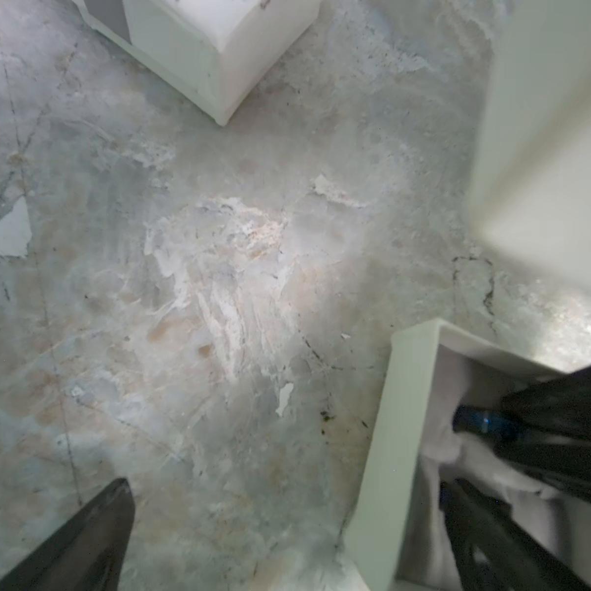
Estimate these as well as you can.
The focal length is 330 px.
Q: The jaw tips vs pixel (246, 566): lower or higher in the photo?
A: higher
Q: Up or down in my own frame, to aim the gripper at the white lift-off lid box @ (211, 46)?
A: up
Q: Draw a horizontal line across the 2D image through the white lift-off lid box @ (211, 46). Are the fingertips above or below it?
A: below
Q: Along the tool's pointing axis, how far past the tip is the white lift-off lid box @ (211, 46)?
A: 2.7 in
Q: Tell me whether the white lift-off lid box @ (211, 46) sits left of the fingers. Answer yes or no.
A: yes
